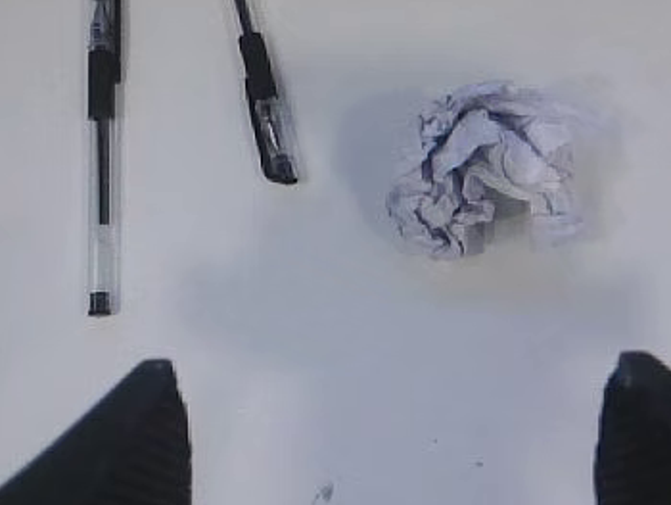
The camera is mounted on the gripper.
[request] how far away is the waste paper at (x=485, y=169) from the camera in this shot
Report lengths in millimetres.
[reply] 318
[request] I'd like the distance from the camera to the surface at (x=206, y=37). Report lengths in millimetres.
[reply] 398
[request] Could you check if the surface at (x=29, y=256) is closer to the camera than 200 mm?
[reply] No
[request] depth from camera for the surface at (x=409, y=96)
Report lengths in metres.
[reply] 0.371
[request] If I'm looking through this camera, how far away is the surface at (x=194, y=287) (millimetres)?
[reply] 375
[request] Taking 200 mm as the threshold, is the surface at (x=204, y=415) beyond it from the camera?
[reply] Yes
